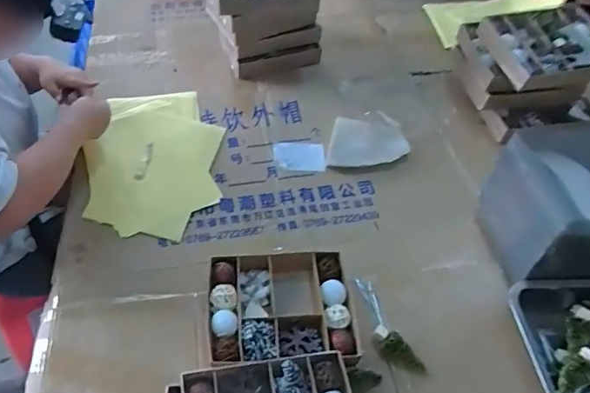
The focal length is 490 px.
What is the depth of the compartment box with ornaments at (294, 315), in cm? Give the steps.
Edge pixels: (208, 309), (352, 309)
True size ≈ 21.5 cm
Size in the image = 352 - 208 = 144 px
Distance = focal length · true size / size in the image = 490 · 21.5 / 144 = 73.2 cm
